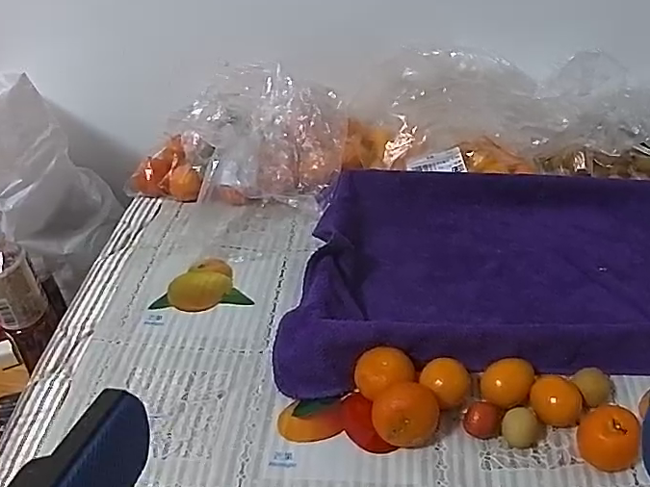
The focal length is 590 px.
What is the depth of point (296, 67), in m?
0.648
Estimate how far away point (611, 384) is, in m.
0.392
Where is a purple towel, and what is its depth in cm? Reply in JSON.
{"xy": [558, 272], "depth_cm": 48.9}
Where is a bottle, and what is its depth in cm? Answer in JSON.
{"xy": [1, 269], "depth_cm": 48.8}
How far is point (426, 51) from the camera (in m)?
0.618
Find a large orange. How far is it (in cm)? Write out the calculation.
Position in the image: (381, 368)
Edges: (354, 381), (409, 357)
Apparent span = sqrt((409 - 354)^2 + (381 - 357)^2) = 60 px
Physical span: about 3.9 cm
Depth = focal length * physical span / apparent span = 590 * 3.9 / 60 = 38.4 cm
